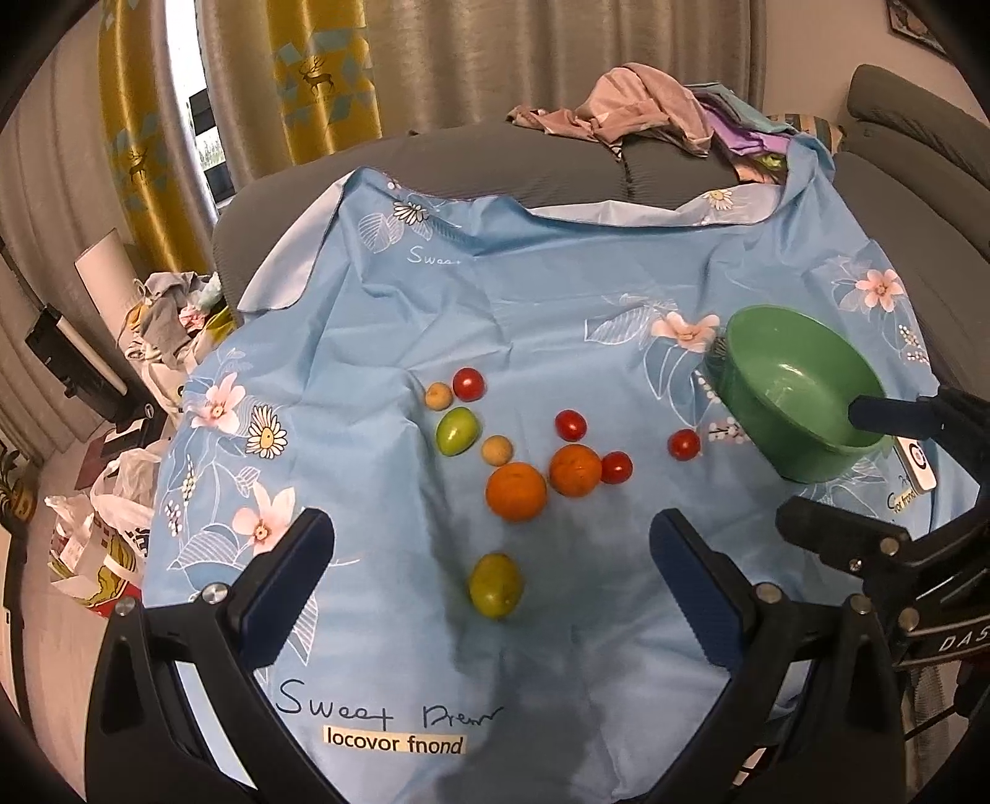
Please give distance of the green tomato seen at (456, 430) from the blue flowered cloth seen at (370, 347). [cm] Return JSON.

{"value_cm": 19.2}

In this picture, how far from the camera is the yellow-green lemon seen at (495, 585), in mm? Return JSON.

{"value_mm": 229}

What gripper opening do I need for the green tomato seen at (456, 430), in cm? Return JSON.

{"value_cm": 4.5}

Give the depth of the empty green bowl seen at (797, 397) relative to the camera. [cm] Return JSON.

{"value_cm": 34.1}

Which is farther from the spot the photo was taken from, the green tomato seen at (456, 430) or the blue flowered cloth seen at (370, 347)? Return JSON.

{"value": "blue flowered cloth"}

